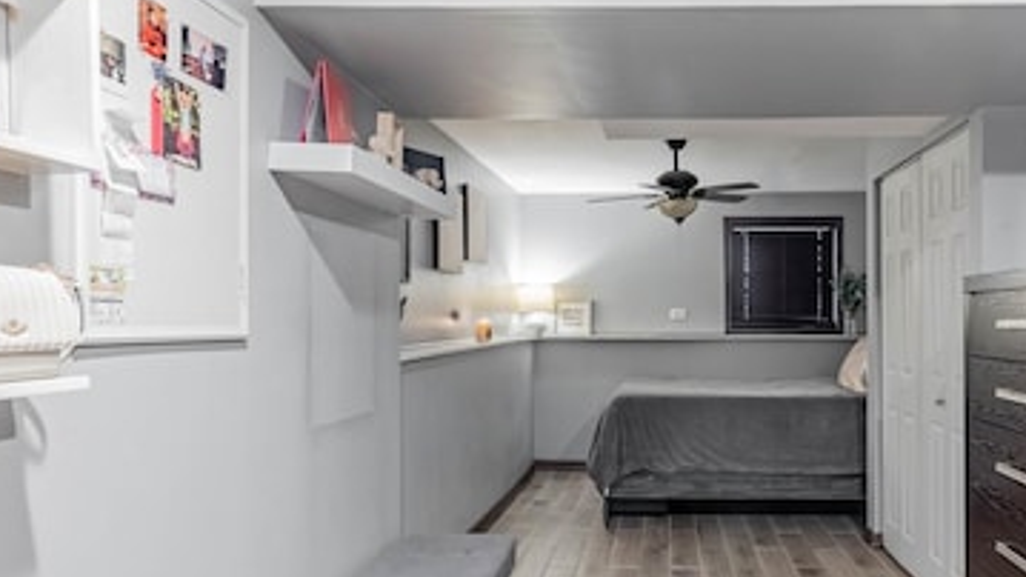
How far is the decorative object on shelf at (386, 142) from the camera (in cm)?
288.1
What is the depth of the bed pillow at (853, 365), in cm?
619.7
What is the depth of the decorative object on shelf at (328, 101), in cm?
261.1
